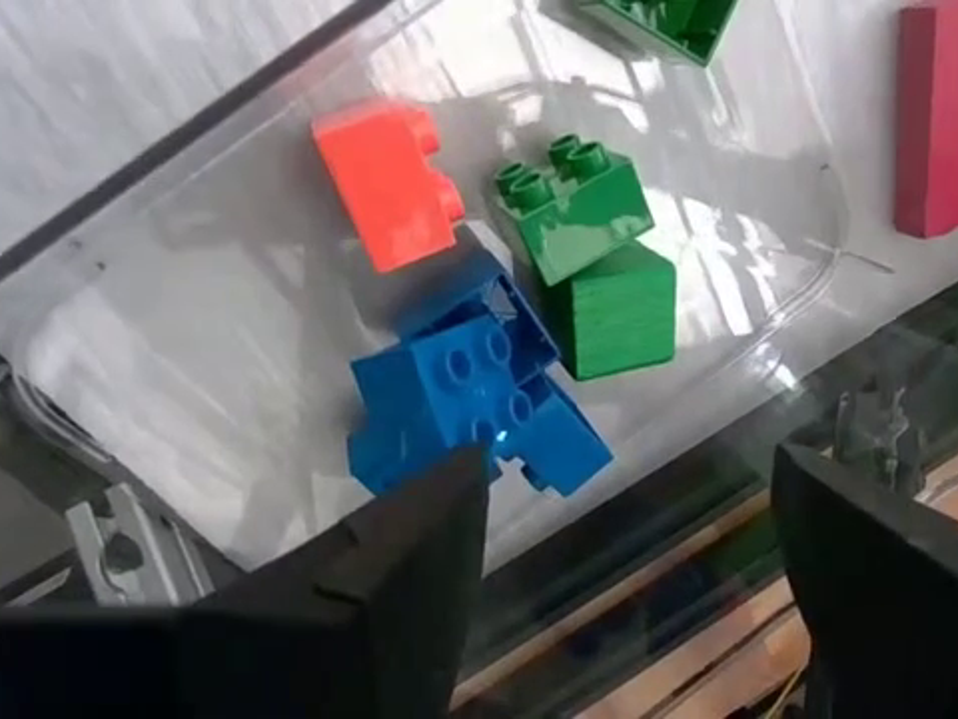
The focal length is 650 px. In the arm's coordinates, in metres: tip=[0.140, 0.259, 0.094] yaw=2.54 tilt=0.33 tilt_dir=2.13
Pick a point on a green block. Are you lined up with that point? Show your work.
Green block: pixel (569, 202)
Going straight down, the gripper lands at: (540, 312)
Offset right in the picture ≈ 0.009 m
Offset up in the picture ≈ 0.028 m
Picture right, in the arm's axes = (cos(yaw), sin(yaw)) = (cos(2.54), sin(2.54)) = (-0.824, 0.566)
Picture up, in the arm's axes = (-sin(yaw), cos(yaw)) = (-0.566, -0.824)
Move = offset right · picture right + offset up · picture up = 0.009 · (-0.824, 0.566) + 0.028 · (-0.566, -0.824) = (-0.023, -0.018) m
New position = tip + move = (0.140, 0.259) + (-0.023, -0.018) = (0.117, 0.241) m
Distance to move = √((-0.023)² + (-0.018)²) = 0.029 m
Lined up (within 0.02 m)? 0.029 ≥ 0.02, so no
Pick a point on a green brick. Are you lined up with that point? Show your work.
Green brick: pixel (689, 40)
Going straight down, the gripper lands at: (540, 312)
Offset right in the picture ≈ 0.040 m
Offset up in the picture ≈ 0.063 m
Picture right, in the arm's axes = (cos(yaw), sin(yaw)) = (cos(2.54), sin(2.54)) = (-0.824, 0.566)
Picture up, in the arm's axes = (-sin(yaw), cos(yaw)) = (-0.566, -0.824)
Move = offset right · picture right + offset up · picture up = 0.040 · (-0.824, 0.566) + 0.063 · (-0.566, -0.824) = (-0.069, -0.029) m
New position = tip + move = (0.140, 0.259) + (-0.069, -0.029) = (0.071, 0.230) m
Distance to move = √((-0.069)² + (-0.029)²) = 0.075 m
Lined up (within 0.02 m)? 0.075 ≥ 0.02, so no
